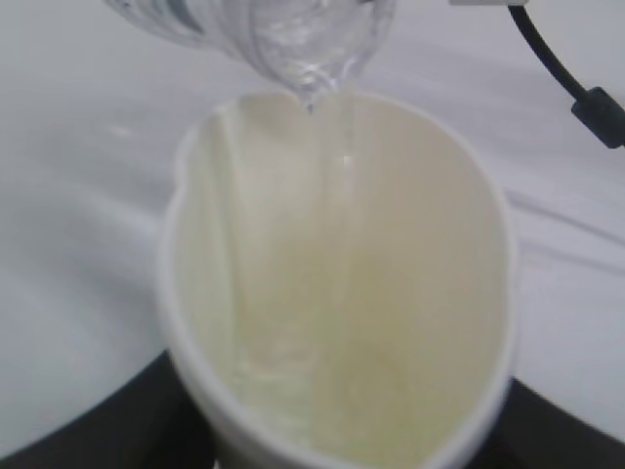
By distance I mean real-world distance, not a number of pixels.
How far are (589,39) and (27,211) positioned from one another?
425 millimetres

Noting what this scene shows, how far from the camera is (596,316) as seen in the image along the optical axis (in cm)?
19.9

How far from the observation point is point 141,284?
18.7cm

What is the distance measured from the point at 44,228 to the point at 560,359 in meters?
0.212

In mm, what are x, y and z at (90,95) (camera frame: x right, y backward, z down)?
(-127, -277, -70)

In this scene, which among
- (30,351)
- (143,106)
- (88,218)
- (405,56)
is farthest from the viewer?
(405,56)

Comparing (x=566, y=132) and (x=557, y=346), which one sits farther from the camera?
(x=566, y=132)

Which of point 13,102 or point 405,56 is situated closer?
point 13,102

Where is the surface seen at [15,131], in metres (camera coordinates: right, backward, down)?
(-0.152, -0.248, -0.045)

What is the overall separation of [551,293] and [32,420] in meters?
0.198

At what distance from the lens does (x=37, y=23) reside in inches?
13.14

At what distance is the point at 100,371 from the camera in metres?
0.160

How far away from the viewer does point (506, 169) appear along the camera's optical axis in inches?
10.46

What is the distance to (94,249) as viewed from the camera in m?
0.197

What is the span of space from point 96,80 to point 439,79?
0.725ft

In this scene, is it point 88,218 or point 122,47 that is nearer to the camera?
point 88,218

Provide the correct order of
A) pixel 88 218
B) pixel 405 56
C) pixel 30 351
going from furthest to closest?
pixel 405 56, pixel 88 218, pixel 30 351

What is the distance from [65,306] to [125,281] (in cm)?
2.2

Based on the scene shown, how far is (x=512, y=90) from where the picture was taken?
32.9 centimetres

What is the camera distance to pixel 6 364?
0.159 metres

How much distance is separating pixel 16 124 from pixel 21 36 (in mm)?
105

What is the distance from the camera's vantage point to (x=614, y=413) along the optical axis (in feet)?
0.548

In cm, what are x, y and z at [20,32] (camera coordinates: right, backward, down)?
(-19.5, -32.3, -12.4)
